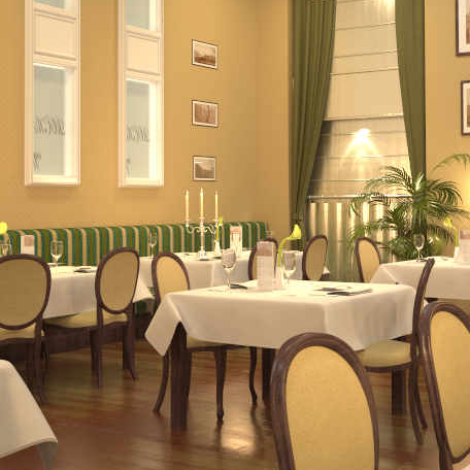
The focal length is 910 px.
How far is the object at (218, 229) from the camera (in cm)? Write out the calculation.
Edges: (219, 217), (219, 256)
True size: about 37.6 cm
Size in pixels = 256 - 217 = 39 px
Distance = focal length * true size / size in pixels = 910 * 37.6 / 39 = 877.3 cm
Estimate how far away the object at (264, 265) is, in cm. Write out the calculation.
Edges: (266, 240), (264, 290)
True size: about 28.9 cm
Size in pixels = sqrt((266 - 264)^2 + (290 - 240)^2) = 50 px
Distance = focal length * true size / size in pixels = 910 * 28.9 / 50 = 526.0 cm
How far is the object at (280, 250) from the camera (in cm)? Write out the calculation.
Edges: (294, 224), (280, 283)
True size: about 35.3 cm
Size in pixels = sqrt((294 - 280)^2 + (283 - 224)^2) = 61 px
Distance = focal length * true size / size in pixels = 910 * 35.3 / 61 = 526.6 cm
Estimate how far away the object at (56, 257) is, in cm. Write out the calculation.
Edges: (55, 240), (55, 273)
True size: about 23.1 cm
Size in pixels = 273 - 240 = 33 px
Distance = focal length * true size / size in pixels = 910 * 23.1 / 33 = 637.0 cm
